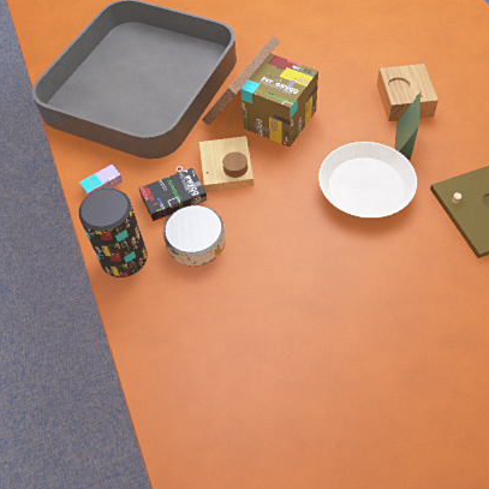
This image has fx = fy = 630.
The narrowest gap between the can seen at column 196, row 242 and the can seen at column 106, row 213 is 2.7 cm.
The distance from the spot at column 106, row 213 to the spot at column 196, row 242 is 13.4 cm.
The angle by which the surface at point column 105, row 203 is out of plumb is 90°.
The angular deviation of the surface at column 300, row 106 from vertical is 1°.
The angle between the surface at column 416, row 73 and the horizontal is 0°.
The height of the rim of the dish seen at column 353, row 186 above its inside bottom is 1.9 cm.
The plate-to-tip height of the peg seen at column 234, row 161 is 1.6 cm.
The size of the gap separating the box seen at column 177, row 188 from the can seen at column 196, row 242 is 1.9 cm.
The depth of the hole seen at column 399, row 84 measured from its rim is 0.6 cm.
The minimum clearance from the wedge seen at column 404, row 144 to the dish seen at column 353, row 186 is 0.9 cm.
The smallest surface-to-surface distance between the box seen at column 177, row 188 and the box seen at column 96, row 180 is 4.0 cm.
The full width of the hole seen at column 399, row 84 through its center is 3.5 cm.
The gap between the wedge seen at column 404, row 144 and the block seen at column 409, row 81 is 0.7 cm.
